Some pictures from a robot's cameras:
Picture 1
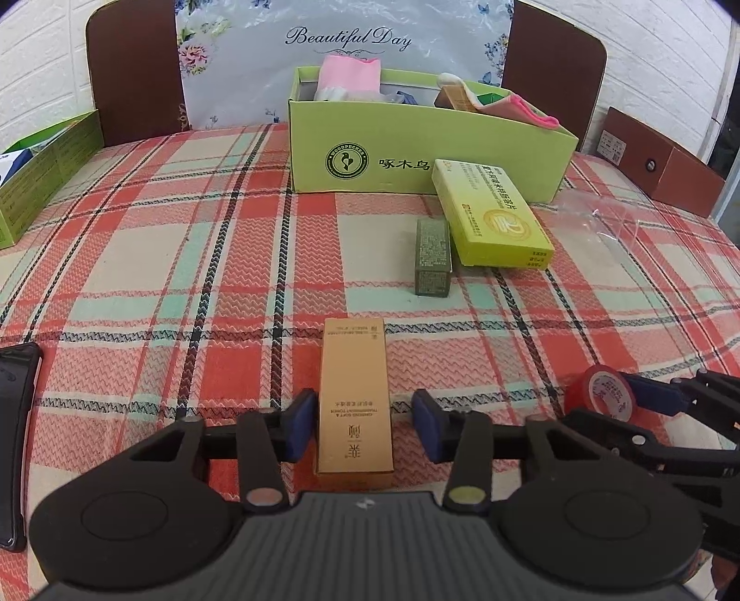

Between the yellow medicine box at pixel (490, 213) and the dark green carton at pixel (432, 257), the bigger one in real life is the yellow medicine box.
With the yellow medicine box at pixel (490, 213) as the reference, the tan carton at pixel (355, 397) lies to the left in the picture.
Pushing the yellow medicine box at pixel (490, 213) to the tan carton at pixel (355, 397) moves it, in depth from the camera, closer
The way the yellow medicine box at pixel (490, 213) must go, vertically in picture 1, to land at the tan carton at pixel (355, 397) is down.
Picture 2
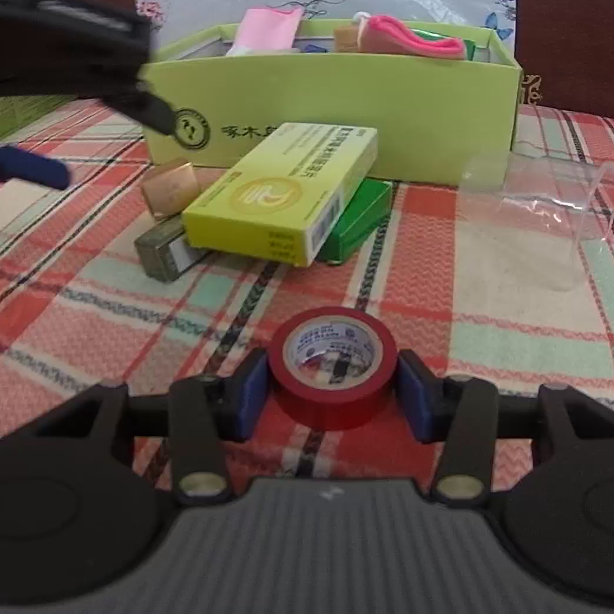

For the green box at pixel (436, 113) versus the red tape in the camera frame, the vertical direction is up.
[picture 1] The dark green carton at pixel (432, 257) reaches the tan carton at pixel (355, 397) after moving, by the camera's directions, 48 mm left, 70 mm down and 80 mm back.
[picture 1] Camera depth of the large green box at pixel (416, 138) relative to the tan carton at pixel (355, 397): farther.
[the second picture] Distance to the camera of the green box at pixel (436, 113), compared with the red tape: farther.
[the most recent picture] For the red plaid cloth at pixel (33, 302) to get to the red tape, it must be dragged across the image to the right.
